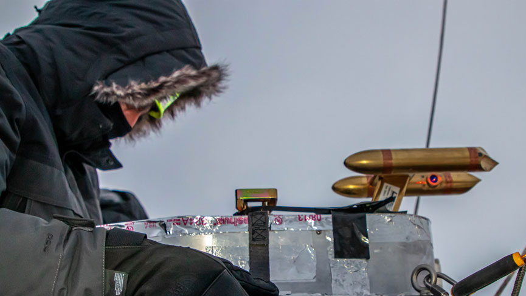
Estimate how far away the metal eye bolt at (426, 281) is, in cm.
90.6
